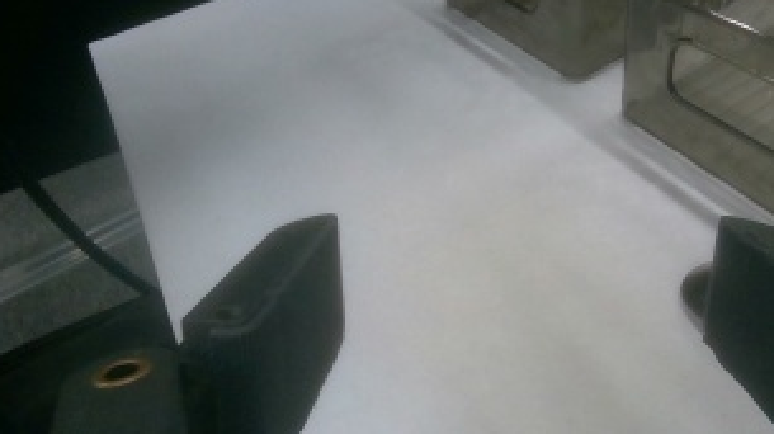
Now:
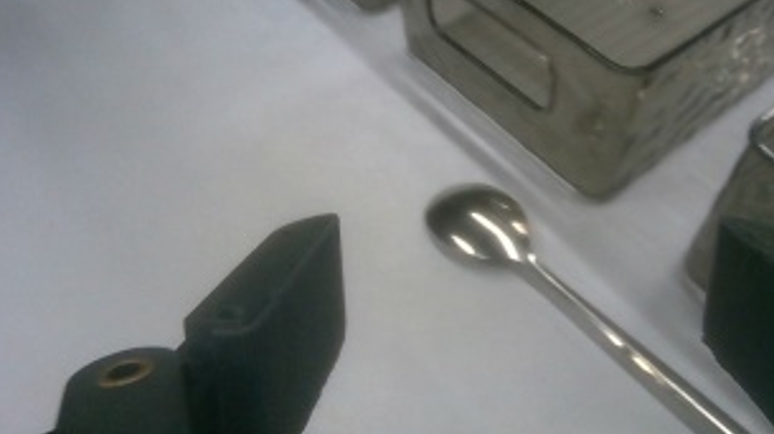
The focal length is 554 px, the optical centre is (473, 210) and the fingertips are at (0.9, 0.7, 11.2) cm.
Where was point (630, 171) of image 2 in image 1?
out of view
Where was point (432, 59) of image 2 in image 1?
[656, 125]
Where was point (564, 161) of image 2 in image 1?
out of view
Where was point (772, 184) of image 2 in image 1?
out of view
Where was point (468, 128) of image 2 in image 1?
[707, 199]
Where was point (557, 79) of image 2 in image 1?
out of view
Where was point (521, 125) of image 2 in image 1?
out of view
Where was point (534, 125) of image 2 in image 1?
out of view
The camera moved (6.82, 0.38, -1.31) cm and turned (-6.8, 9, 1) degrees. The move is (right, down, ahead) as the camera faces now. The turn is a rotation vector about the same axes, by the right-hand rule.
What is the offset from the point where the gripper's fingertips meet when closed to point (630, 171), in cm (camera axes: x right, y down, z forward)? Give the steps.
In image 1: out of view, so can't triangulate
Depth ~ 24.0 cm
Right of the camera = (x - centre x) * depth / focal length = (630 - 473) * 24.0 / 554 = 6.8 cm
Down from the camera = (y - centre y) * depth / focal length = (171 - 210) * 24.0 / 554 = -1.7 cm
Offset = (right, down, depth) - fingertips = (6.8, -1.7, 24.0) - (0.9, 0.7, 11.2) = (5.9, -2.4, 12.8) cm
Between the fingers? no
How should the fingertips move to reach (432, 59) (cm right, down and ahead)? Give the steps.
In image 1: (656, 125)
Lens distortion: small
Without the rotation = (656, 125) rotated by (6.8, -9, -1) degrees = (565, 58)
Parallax in x = 565 - 432 = 133 px
Pixels from centre = 565 - 473 = 92 px
Depth = (focal length * move right - pixels from centre * move ahead) / parallax = (554 * 6.82 - 92 * (-1.31)) / 133 = (3778.28 - (-120.52)) / 133 = 3898.8 / 133 = 29.3 cm
Right of the camera = (x - centre x) * depth / focal length = (432 - 473) * 29.3 / 554 = -2.2 cm
Down from the camera = (y - centre y) * depth / focal length = (59 - 210) * 29.3 / 554 = -8.0 cm
Offset = (right, down, depth) - fingertips = (-2.2, -8.0, 29.3) - (0.9, 0.7, 11.2) = (-3.1, -8.7, 18.1) cm
Between the fingers? no
